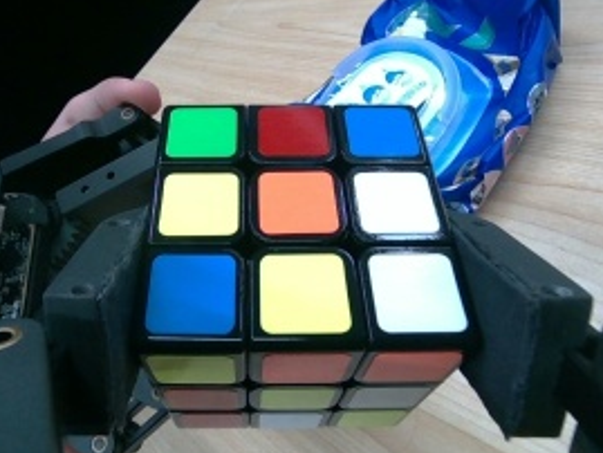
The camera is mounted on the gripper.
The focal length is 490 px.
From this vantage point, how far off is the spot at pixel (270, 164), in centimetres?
The spot at pixel (270, 164) sits 10.0 centimetres from the camera.
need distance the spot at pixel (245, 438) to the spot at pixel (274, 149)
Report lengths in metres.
The distance of the spot at pixel (245, 438) from the spot at pixel (274, 149) is about 0.172 metres.
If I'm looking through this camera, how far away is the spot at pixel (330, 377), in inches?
In this image, the depth of the spot at pixel (330, 377) is roughly 3.6 inches.
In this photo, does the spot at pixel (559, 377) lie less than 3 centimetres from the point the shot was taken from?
No.
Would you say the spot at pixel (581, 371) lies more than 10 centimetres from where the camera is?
No.
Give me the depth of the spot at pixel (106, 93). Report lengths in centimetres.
Seen from the camera, the spot at pixel (106, 93) lies at a depth of 17.4 centimetres.
